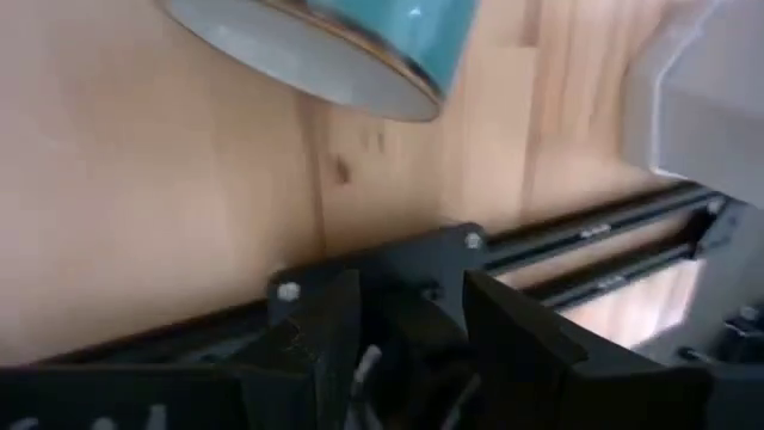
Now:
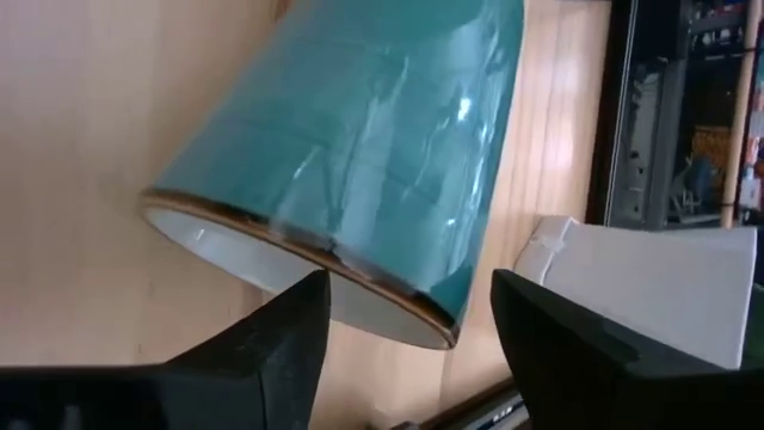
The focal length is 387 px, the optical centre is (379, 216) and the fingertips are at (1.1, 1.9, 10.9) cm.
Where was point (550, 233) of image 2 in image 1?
[682, 21]
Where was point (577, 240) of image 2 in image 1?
[719, 26]
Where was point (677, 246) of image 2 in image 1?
out of view
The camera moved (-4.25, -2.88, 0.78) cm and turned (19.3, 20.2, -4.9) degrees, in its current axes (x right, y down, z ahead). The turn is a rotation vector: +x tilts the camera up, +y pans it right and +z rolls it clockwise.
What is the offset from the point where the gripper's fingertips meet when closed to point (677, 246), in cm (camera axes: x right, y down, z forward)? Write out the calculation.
Match in image 1: out of view, so can't triangulate
Depth: about 25.8 cm
Right of the camera: about 20.2 cm
Down from the camera: about 2.0 cm
From the fingertips = (right, down, depth) - fingertips = (20.2, 2.0, 25.8) - (1.1, 1.9, 10.9) = (19.1, 0.1, 14.9) cm
Is that point where the fingertips would close? no
